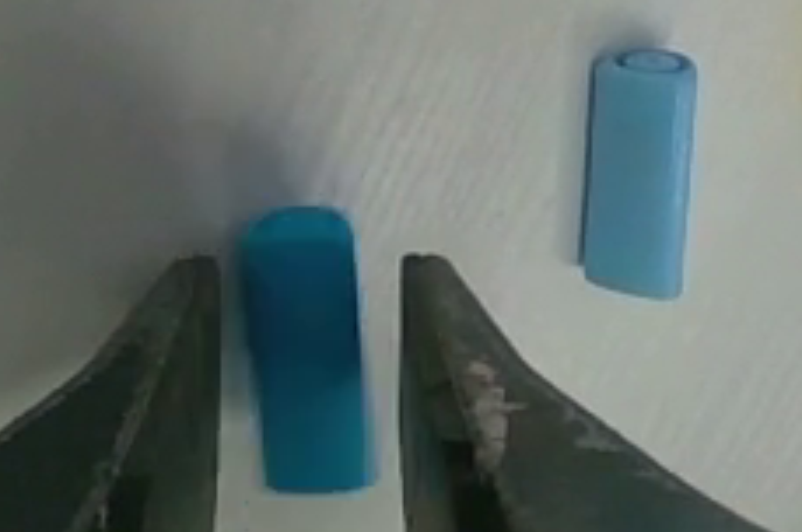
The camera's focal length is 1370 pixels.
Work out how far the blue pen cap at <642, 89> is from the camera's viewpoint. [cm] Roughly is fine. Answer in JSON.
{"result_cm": 17}
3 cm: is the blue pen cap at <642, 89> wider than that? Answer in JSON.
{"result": false}
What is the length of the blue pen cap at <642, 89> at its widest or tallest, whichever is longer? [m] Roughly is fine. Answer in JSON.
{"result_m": 0.03}
